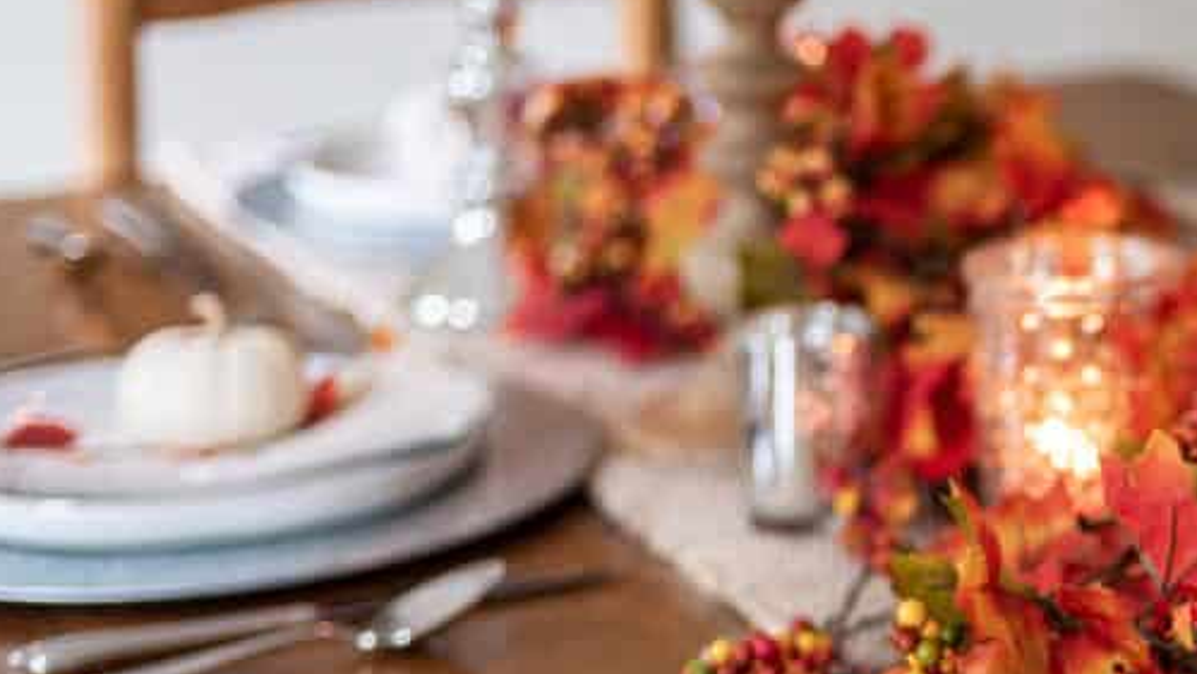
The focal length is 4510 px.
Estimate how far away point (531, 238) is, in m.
2.182
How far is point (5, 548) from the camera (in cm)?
178.1
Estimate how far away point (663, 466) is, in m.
1.921
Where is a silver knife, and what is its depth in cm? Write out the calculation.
Location: (241, 622)
Edge pixels: (10, 663), (603, 574)
Span in the image = √((603 - 10)² + (663 - 574)²) = 600 px
Real span ≈ 22.3 cm
Depth = focal length × real span / span in the image = 4510 × 22.3 / 600 = 167.6 cm
